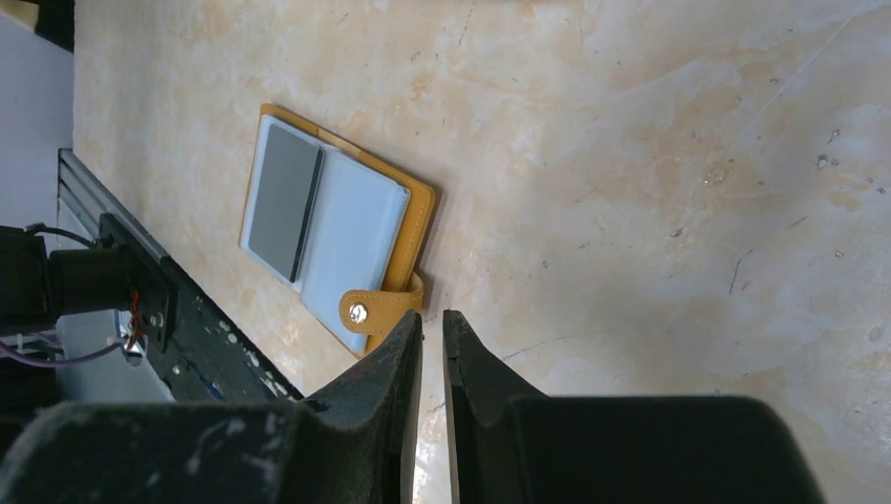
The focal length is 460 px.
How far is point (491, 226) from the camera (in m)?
0.199
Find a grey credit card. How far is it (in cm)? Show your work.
Position in the image: (292, 156)
Edge pixels: (269, 264), (297, 136)
Size in pixels = √((297 - 269)² + (264 - 136)²) = 131 px
Physical size ≈ 8.4 cm
Distance from the camera = focal length · physical size / size in pixels = 460 · 8.4 / 131 = 29.5 cm
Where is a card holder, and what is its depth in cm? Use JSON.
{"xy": [360, 315], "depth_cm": 21.6}
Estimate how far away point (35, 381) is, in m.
0.678
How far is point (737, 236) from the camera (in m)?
0.142
